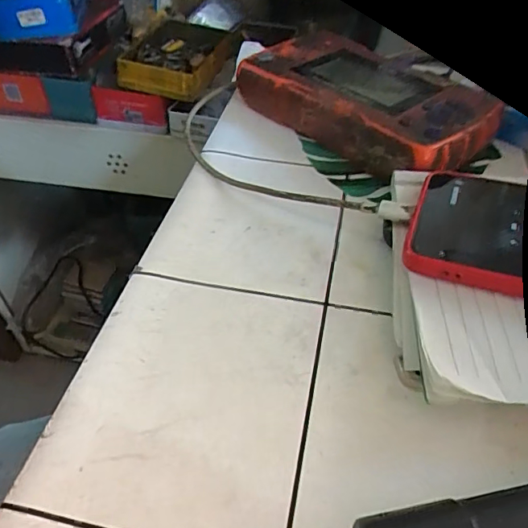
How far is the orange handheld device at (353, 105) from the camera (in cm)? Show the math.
Endpoints: (243, 60), (480, 151)
Real size ~ 18.1 cm
Apparent size = sqrt((480 - 243)**2 + (151 - 60)**2) = 254 px
Focal length ~ 490 px
Depth = focal length * real size / apparent size = 490 * 18.1 / 254 = 34.9 cm
